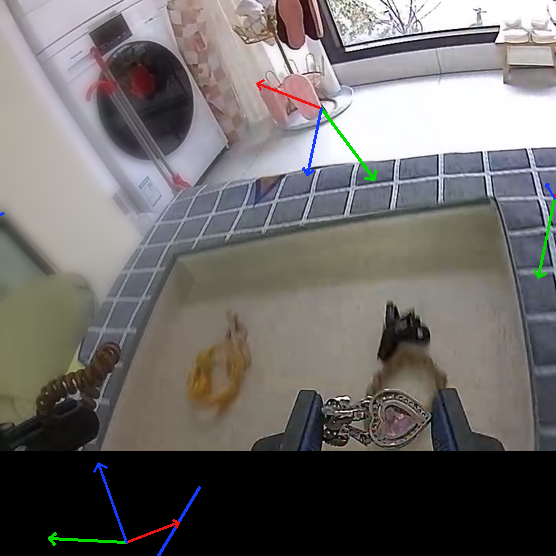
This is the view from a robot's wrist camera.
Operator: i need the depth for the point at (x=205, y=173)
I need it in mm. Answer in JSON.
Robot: {"value_mm": 1955}
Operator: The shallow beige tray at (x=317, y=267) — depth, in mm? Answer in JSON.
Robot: {"value_mm": 338}
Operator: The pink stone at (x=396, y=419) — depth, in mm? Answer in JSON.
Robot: {"value_mm": 114}
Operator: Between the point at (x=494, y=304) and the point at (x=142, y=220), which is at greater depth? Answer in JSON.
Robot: {"value": "point at (x=142, y=220)"}
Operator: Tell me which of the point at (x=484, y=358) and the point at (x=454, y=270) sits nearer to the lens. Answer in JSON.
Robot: {"value": "point at (x=484, y=358)"}
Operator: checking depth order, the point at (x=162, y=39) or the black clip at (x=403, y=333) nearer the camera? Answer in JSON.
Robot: {"value": "black clip at (x=403, y=333)"}
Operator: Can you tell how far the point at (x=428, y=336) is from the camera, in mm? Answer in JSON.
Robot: {"value_mm": 247}
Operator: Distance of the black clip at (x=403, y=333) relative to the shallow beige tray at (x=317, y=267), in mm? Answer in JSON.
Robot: {"value_mm": 107}
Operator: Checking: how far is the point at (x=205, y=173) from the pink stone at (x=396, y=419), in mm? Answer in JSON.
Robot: {"value_mm": 1903}
